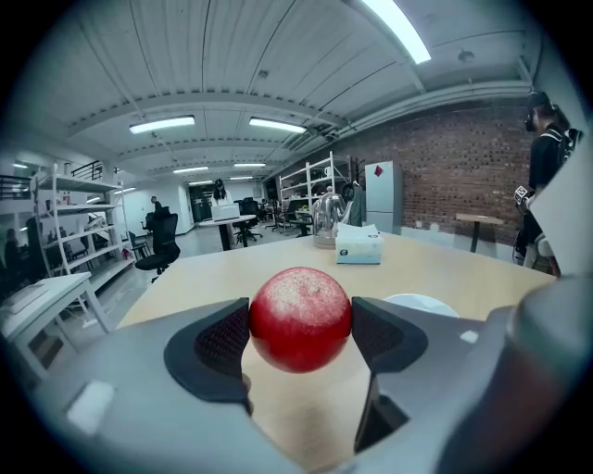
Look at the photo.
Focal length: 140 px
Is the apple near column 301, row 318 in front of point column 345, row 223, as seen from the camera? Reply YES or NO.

YES

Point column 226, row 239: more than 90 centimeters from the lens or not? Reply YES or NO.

YES

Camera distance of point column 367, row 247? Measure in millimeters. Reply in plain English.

The camera sees point column 367, row 247 at a depth of 360 millimeters.

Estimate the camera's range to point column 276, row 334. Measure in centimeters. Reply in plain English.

Along the camera's viewing axis, point column 276, row 334 is 7.0 centimeters out.

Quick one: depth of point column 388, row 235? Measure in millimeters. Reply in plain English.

From the lens, point column 388, row 235 is about 612 millimeters away.

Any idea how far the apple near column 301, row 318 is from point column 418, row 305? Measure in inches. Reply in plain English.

The segment joining the apple near column 301, row 318 and point column 418, row 305 has a length of 9.6 inches.

